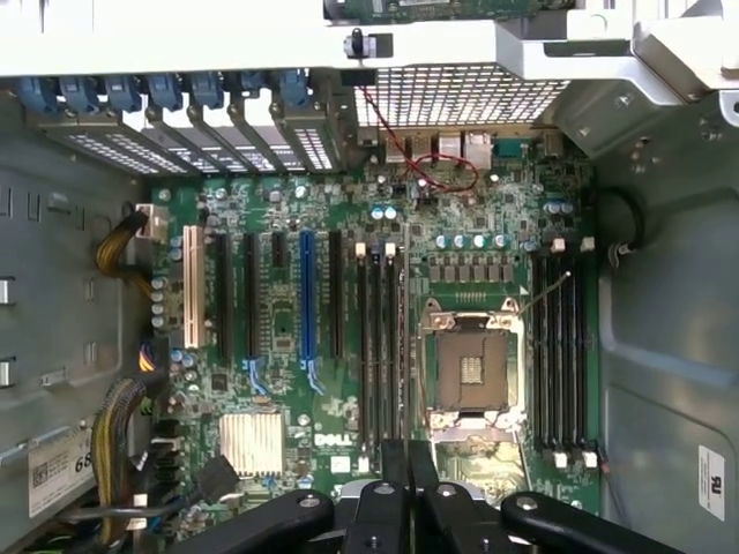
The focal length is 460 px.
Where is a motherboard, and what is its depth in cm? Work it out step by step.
Location: (340, 314)
Opposite edges: (169, 351), (596, 322)
Span in pixels = √((596 - 169)² + (351 - 322)²) = 428 px
Physical span ≈ 31.0 cm
Depth = focal length · physical span / span in pixels = 460 · 31.0 / 428 = 33.3 cm
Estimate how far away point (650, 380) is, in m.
0.264
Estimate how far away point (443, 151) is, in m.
0.300
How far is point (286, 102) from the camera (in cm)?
21.8
